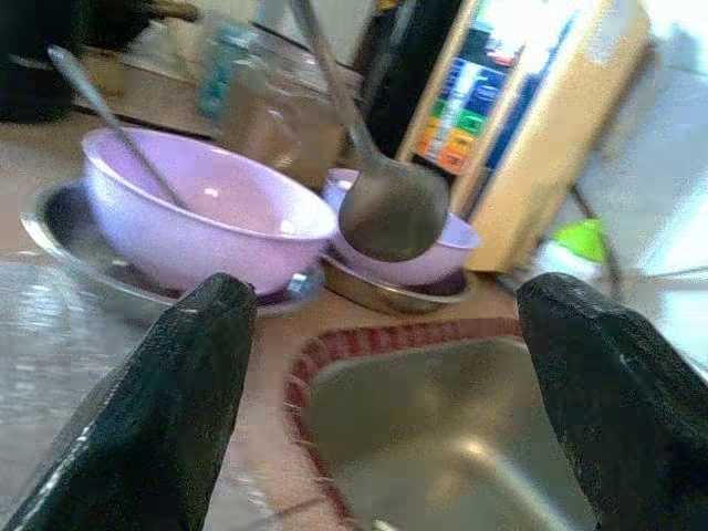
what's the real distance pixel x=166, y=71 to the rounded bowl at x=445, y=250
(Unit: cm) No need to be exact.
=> 67 cm
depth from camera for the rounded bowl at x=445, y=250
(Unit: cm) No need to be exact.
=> 34 cm
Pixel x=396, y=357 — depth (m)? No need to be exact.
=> 0.33 m
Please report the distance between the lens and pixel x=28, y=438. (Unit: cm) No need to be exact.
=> 15 cm
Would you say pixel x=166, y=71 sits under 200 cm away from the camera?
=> Yes
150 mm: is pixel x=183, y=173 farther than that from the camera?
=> Yes
